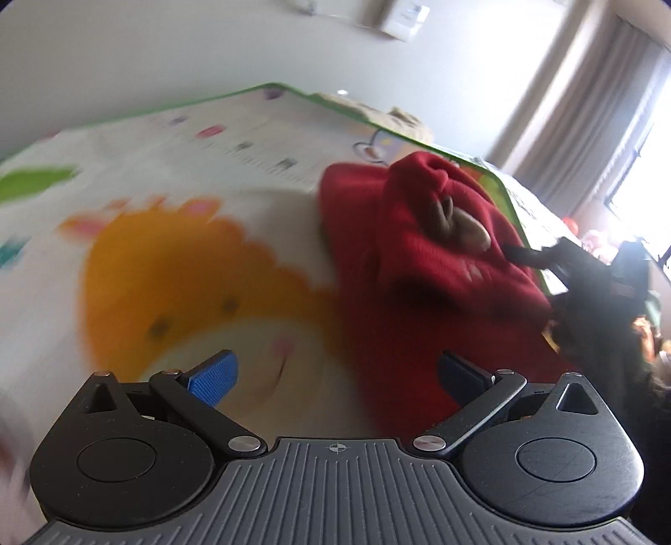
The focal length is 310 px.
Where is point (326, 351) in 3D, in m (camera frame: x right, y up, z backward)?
(-0.008, -0.059, -0.236)

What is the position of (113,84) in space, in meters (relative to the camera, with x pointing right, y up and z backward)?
(-0.526, 0.452, -0.491)

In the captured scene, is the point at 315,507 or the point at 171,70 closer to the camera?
the point at 315,507

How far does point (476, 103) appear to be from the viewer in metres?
1.20

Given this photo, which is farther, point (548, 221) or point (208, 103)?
point (548, 221)

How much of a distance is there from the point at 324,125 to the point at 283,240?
0.41 meters

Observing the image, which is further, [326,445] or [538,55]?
[538,55]

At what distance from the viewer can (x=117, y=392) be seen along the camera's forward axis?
0.07 metres

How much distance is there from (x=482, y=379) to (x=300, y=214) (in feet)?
1.01

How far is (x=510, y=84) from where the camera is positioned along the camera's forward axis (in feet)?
3.92

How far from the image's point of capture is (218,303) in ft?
0.76

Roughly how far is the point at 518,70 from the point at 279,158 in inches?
58.44

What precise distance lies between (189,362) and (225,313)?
5.2cm

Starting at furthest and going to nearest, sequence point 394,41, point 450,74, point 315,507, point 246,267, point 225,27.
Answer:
1. point 450,74
2. point 394,41
3. point 225,27
4. point 246,267
5. point 315,507

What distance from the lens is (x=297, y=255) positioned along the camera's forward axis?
12.16 inches

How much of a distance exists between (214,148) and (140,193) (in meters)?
0.20

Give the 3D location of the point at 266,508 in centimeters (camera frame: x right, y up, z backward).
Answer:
(-1.2, -4.0, -4.2)

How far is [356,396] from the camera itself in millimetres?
216

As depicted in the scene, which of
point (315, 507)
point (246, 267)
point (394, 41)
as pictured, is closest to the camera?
point (315, 507)

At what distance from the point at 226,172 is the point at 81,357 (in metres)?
0.34

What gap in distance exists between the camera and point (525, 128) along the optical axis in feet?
4.68

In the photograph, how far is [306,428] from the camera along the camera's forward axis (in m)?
0.19

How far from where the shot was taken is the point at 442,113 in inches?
45.54
